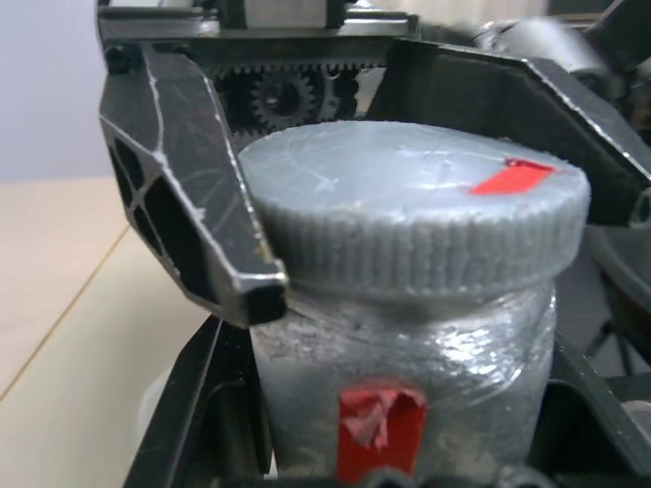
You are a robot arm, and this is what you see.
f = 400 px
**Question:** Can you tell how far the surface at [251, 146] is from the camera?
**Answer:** 6.8cm.

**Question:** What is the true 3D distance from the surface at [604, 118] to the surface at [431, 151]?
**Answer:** 2.8cm.

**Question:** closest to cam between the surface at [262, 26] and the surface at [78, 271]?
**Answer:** The surface at [262, 26].

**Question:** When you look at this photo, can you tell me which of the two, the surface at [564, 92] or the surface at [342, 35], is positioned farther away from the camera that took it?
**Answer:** The surface at [342, 35].

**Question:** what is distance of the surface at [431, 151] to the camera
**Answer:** 6.0cm.

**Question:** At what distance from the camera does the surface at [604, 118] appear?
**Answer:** 6.1cm.

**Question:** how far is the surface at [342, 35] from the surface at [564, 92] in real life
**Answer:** 5.2cm.

